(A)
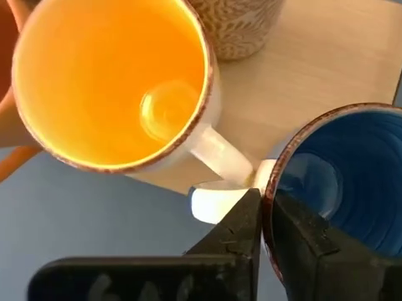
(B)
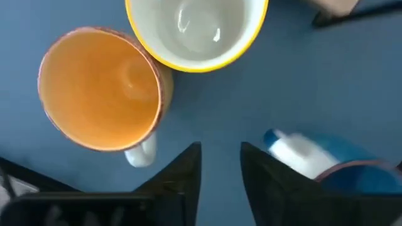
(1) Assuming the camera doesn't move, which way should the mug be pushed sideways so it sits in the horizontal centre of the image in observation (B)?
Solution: right
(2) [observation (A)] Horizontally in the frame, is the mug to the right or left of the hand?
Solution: right
